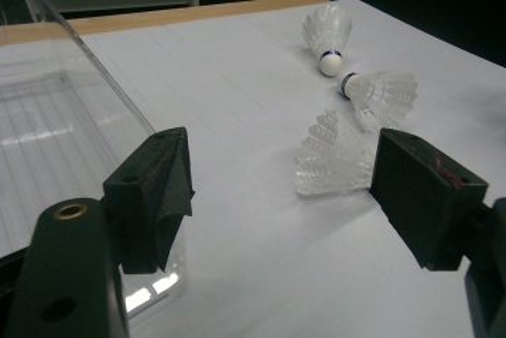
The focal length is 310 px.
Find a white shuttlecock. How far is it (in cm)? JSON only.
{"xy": [328, 24], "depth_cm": 36.4}
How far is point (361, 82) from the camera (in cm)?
29.7
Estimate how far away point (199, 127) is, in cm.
26.5
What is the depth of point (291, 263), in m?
0.18
